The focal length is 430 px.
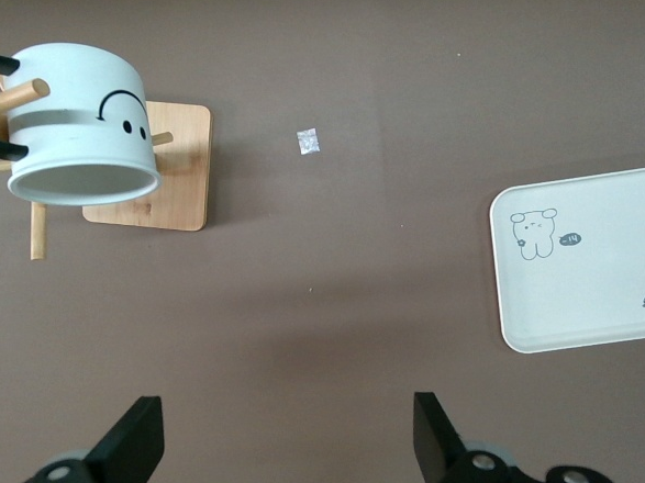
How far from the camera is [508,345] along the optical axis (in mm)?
563

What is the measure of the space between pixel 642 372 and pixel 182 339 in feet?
2.013

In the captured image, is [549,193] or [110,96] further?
[549,193]

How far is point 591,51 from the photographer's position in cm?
52.7

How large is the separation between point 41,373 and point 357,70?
59.2 cm

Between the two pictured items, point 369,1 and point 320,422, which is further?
point 320,422

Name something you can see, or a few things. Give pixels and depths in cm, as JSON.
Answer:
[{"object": "small pale scrap", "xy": [309, 143], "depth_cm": 54.5}, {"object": "cup", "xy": [78, 122], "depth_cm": 26.4}, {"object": "tray", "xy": [589, 262], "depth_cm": 55.0}]

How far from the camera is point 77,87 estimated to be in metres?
0.268

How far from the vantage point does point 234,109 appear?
0.542 metres

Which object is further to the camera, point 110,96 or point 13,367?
point 13,367

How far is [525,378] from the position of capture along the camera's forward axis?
56.7 centimetres

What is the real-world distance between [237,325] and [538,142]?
455 mm

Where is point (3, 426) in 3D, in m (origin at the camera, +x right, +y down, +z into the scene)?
(-0.450, 0.261, 0.590)

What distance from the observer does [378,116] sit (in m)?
0.540

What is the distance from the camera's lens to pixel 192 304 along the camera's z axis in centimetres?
56.8

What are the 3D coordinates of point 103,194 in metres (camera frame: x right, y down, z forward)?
(-0.176, -0.038, 0.339)

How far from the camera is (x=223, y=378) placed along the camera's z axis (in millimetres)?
576

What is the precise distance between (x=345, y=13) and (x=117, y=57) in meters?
0.330
